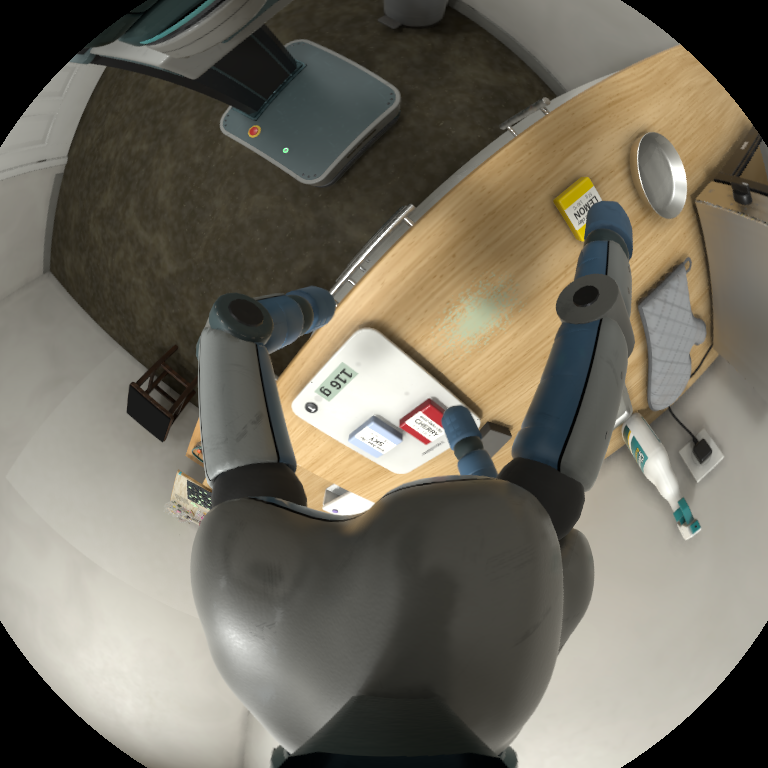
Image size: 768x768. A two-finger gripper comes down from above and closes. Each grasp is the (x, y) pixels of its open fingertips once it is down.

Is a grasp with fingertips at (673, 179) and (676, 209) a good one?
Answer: No

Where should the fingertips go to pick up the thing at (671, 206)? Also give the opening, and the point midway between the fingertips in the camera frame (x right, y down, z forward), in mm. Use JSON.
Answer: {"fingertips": [[661, 193], [681, 215]], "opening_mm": 58, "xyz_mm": [380, -236, 149]}

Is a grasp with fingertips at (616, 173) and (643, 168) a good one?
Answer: Yes

